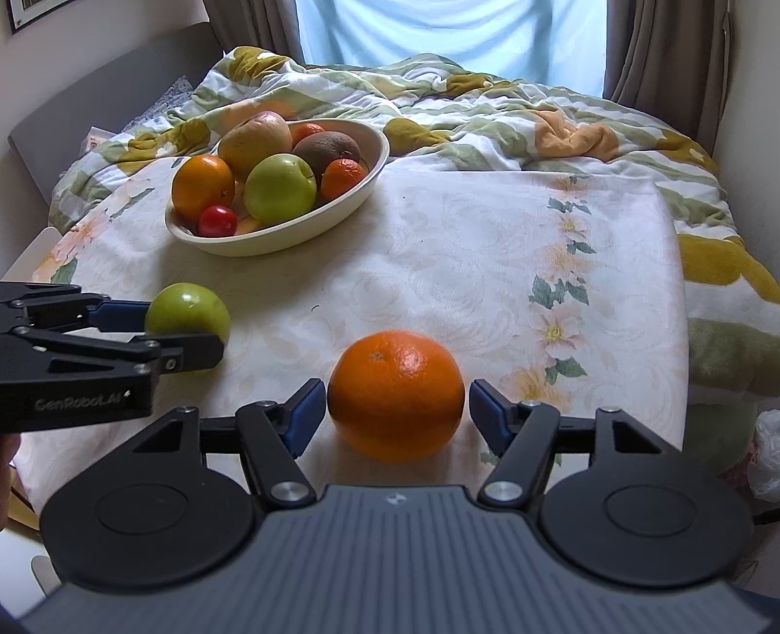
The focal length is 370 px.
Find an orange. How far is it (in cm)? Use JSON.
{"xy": [396, 392], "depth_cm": 11.4}
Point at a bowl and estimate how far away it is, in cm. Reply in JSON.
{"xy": [299, 229], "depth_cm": 22.5}
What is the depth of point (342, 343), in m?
0.196
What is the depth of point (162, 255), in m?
0.271
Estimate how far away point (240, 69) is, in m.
0.954
